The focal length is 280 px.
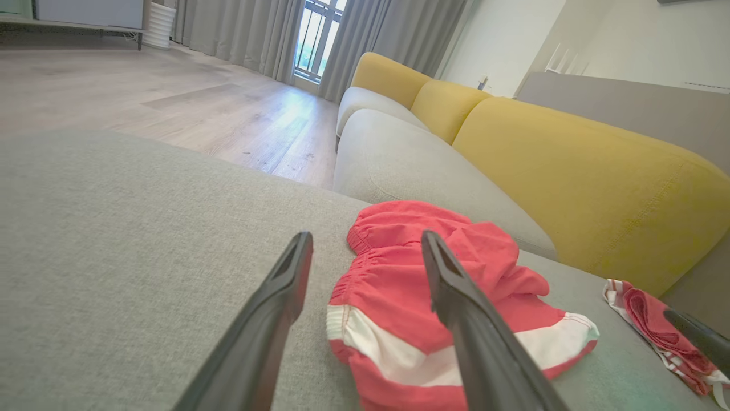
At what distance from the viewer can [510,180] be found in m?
1.05

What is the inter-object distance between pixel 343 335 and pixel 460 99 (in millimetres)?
1813

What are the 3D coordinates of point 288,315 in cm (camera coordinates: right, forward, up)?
(-2.1, 7.9, -2.8)

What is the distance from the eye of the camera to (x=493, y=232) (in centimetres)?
29.3

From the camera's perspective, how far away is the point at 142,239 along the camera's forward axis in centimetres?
20.2

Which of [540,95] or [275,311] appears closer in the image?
[275,311]

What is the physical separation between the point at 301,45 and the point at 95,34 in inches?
77.59

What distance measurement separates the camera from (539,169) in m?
0.93

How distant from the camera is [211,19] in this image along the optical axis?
2989mm

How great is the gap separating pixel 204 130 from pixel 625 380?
1597 millimetres

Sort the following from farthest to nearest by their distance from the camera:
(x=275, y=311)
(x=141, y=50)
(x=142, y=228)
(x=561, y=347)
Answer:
1. (x=141, y=50)
2. (x=561, y=347)
3. (x=142, y=228)
4. (x=275, y=311)

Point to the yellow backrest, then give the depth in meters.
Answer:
[570, 170], 0.813 meters

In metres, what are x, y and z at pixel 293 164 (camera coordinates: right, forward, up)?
(-0.351, 1.391, 0.262)

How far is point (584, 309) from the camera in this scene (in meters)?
0.36

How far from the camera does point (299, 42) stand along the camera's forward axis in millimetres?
3312

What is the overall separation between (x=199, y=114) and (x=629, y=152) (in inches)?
70.85

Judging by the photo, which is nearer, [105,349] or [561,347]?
[105,349]

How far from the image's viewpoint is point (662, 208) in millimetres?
598
